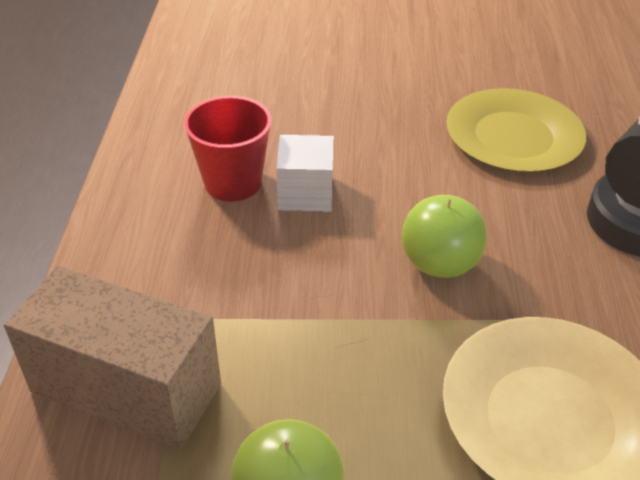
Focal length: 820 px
### What's the camera's distance to the cup at [229, 162]?
(A) 15.0 inches (B) 32.5 inches (C) 70.4 inches (D) 152.8 inches
(B)

### Estimate the camera's range to the spot at pixel [435, 204].
(A) 30.1 inches (B) 48.3 inches
(A)

### nearer the camera? the spot at pixel [73, 147] or the plate at [546, 402]
(A) the plate at [546, 402] (B) the spot at pixel [73, 147]
(A)

### Let me know the depth of the block at [305, 173].
(A) 9.6 inches (B) 60.2 inches (C) 17.7 inches (D) 32.7 inches
(D)

### Could you check if the spot at pixel [270, 474] is closer to the camera than 40 inches?
(A) Yes (B) No
(A)

### What's the length of the vector from the plate at [546, 402] to the spot at pixel [1, 153]?
(A) 40.5 inches (B) 72.8 inches
(B)

